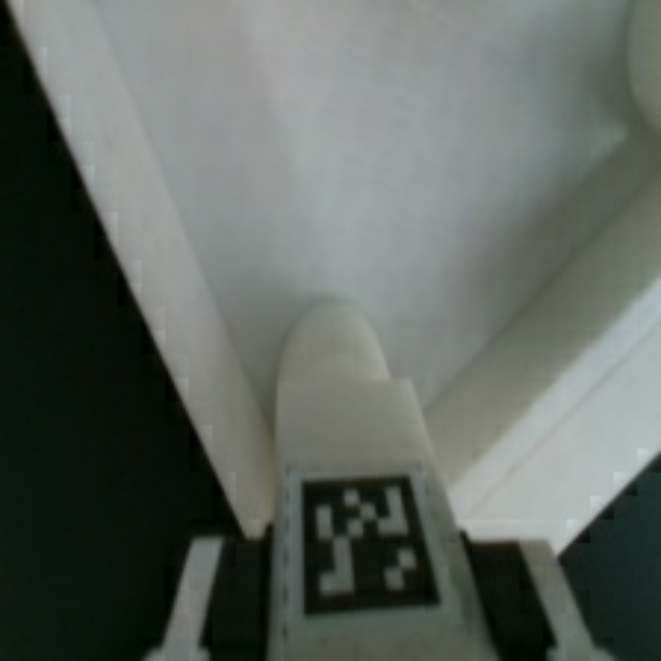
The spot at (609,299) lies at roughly 5 in from the camera.
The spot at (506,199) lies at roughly 5 in from the camera.
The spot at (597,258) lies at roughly 5 in from the camera.
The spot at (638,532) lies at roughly 6 in from the camera.
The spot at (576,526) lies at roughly 5 in from the camera.
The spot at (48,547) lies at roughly 5 in from the camera.
